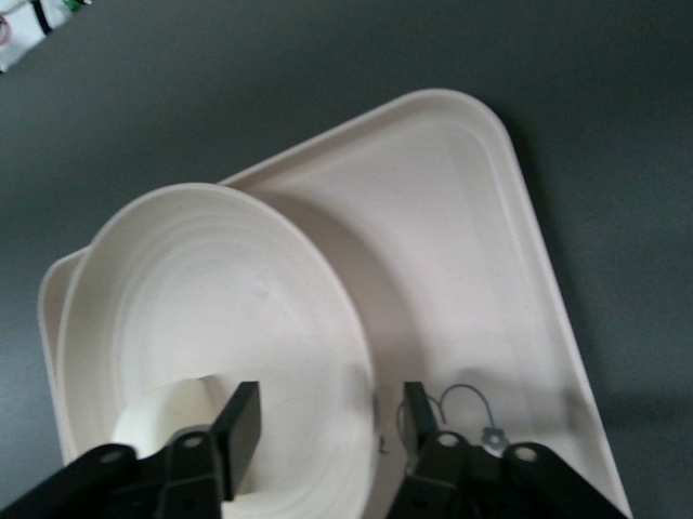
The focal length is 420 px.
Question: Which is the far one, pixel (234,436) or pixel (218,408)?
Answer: Pixel (218,408)

